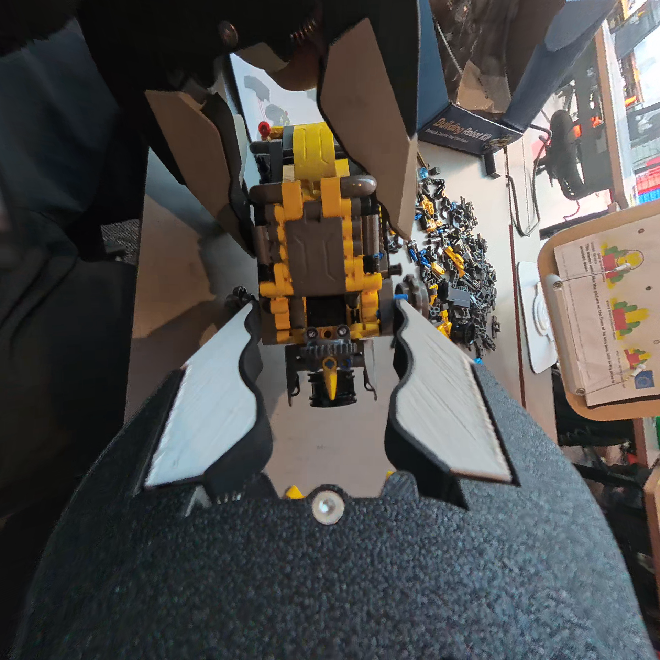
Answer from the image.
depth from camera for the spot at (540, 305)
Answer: 57.8 centimeters.
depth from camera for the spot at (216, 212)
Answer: 14.9 centimeters.
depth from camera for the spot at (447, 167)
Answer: 41.0 centimeters.
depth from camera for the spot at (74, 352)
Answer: 23.8 centimeters.
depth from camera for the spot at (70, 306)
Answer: 24.0 centimeters.
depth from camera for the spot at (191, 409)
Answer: 7.5 centimeters.
